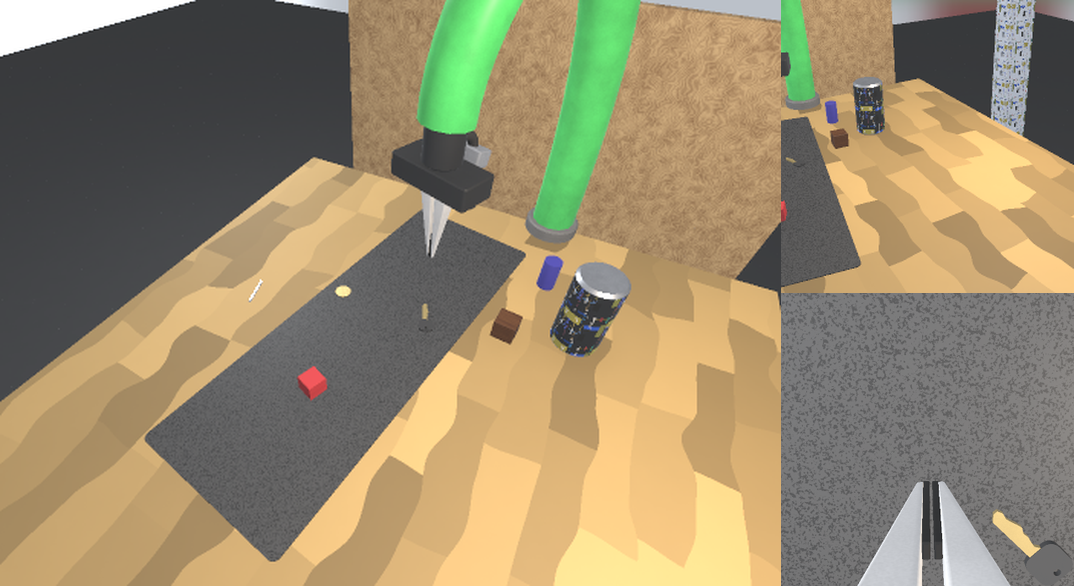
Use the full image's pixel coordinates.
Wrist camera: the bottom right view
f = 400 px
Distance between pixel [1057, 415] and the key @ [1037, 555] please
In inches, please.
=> Around 2.9 in.
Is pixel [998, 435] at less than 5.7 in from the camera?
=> Nope.
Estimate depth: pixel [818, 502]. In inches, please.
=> Around 8.0 in.
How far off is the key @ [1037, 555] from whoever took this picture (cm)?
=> Around 20.9 cm.
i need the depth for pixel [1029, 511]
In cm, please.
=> Around 20.6 cm.
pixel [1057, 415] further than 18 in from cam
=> Nope.
